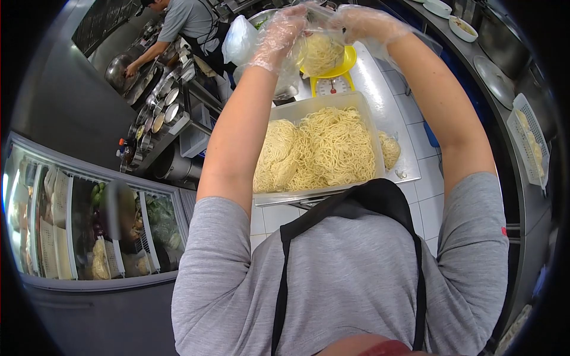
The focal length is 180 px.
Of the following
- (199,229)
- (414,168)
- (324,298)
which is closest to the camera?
(324,298)

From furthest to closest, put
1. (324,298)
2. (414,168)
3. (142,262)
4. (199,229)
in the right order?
1. (142,262)
2. (414,168)
3. (199,229)
4. (324,298)

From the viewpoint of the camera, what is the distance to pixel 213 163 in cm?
21.4

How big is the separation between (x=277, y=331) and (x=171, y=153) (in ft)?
4.421

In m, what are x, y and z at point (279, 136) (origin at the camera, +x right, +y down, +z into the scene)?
(-0.014, -0.113, 0.463)

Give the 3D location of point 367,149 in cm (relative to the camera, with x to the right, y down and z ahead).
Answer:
(20.3, -7.7, 40.8)

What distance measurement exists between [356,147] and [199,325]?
0.432 meters

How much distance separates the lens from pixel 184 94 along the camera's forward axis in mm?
849

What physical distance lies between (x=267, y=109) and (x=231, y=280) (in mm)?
221

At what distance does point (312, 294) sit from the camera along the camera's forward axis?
0.150 meters

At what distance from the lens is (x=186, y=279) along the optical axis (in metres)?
0.141

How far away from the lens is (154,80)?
3.341 feet

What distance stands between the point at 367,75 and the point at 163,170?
1409 millimetres

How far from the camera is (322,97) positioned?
467 millimetres

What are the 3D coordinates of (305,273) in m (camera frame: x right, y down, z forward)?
(0.021, 0.095, 0.169)

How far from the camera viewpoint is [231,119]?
21.7cm

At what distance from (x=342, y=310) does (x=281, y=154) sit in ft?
1.263

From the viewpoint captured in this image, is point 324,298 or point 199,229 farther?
point 199,229

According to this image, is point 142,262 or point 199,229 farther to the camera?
point 142,262

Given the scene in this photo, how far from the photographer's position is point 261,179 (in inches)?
18.16

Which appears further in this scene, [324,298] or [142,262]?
[142,262]

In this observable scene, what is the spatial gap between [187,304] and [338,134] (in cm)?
41.9

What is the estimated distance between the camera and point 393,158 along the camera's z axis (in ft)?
1.333
